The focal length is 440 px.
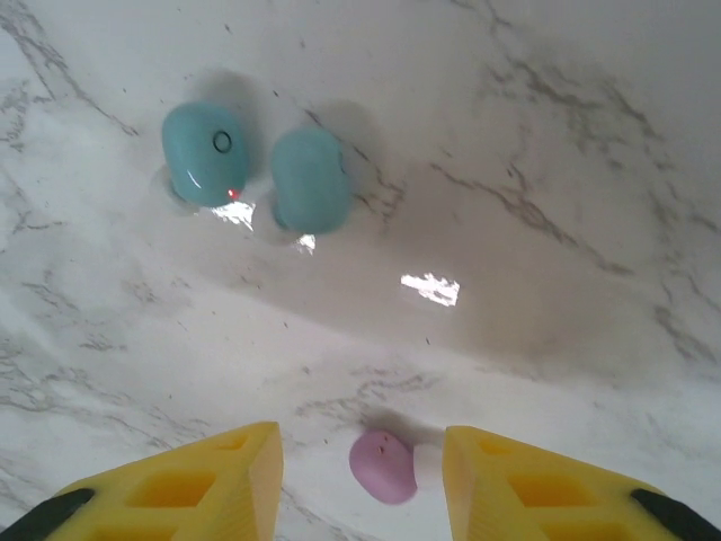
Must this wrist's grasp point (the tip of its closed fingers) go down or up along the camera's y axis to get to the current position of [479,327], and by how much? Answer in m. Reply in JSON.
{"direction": "up", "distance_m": 0.022}

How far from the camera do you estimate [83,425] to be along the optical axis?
0.509 feet

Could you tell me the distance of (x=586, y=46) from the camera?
0.075 metres

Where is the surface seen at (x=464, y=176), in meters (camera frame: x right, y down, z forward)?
(0.021, -0.019, 0.089)

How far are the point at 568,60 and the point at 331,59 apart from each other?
0.043 meters

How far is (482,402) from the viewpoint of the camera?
11.4 cm

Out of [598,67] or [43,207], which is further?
[43,207]

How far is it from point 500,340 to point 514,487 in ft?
0.134

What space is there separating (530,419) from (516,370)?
0.016 metres

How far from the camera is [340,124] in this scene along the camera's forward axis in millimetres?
90

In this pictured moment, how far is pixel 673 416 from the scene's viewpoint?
10.4 cm

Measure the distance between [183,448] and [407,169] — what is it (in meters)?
0.068

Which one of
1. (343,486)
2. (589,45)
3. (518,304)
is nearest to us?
(589,45)

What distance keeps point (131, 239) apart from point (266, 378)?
0.171ft

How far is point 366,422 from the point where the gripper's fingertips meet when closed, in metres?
0.033

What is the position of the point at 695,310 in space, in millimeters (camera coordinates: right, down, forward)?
(70, 8, 92)

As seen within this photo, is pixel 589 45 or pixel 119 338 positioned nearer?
pixel 589 45

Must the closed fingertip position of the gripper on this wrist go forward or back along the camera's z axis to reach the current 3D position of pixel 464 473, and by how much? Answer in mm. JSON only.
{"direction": "back", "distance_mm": 18}

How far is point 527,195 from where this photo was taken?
88mm

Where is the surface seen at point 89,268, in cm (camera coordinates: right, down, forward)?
(-7.6, 0.0, 12.1)

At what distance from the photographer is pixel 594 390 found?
0.106m

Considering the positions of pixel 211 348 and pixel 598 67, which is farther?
pixel 211 348

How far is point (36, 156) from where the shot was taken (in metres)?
0.108

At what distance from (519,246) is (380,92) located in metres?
0.043

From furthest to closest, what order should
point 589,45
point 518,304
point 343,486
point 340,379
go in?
point 343,486 → point 340,379 → point 518,304 → point 589,45

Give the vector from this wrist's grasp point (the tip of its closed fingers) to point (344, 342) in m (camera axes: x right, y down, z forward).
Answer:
(-0.006, -0.017, 0.021)

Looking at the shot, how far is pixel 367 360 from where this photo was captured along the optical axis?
0.379 ft
